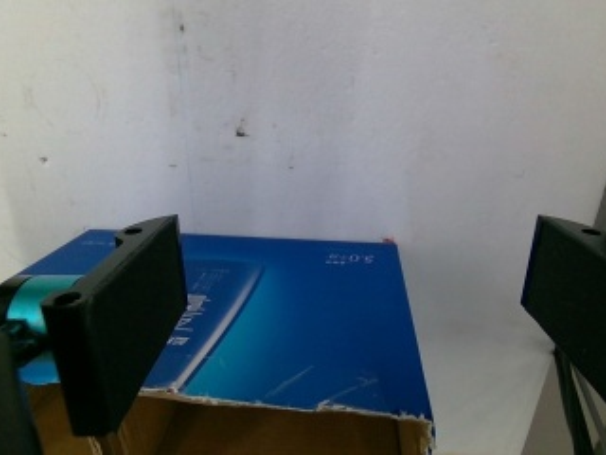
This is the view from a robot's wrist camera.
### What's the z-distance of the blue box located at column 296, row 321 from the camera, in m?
Approx. 0.223 metres.

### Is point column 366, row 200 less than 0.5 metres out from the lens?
Yes.

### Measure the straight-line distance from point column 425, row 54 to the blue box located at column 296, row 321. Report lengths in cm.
Approx. 18.6 centimetres.

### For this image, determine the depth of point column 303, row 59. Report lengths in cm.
Approx. 27.1 centimetres.

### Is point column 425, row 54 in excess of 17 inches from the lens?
No.

